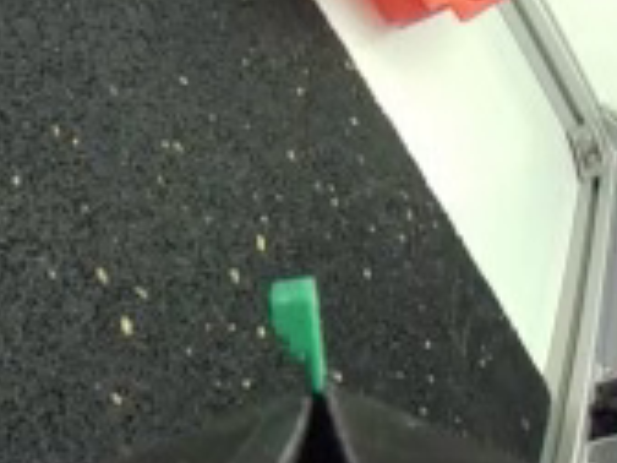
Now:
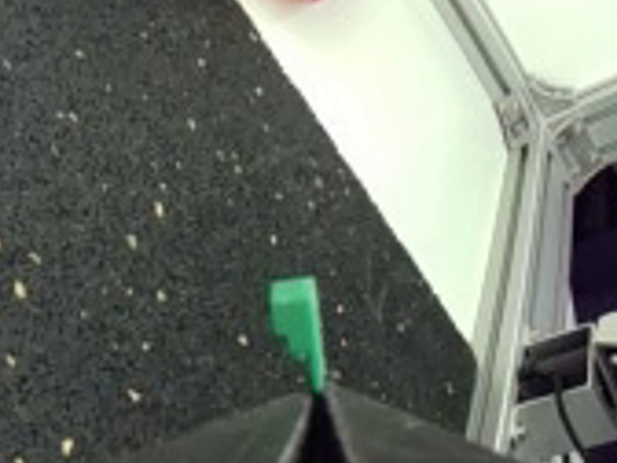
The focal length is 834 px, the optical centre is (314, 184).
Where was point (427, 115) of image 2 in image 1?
[506, 145]
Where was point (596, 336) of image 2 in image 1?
out of view
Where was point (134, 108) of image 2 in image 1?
[236, 137]
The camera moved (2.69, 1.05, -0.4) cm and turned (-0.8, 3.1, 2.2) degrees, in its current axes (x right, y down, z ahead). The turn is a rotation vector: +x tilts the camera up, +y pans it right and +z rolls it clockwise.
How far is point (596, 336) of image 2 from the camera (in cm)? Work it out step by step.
Match in image 1: out of view, so can't triangulate
Estimated depth ≈ 53.7 cm
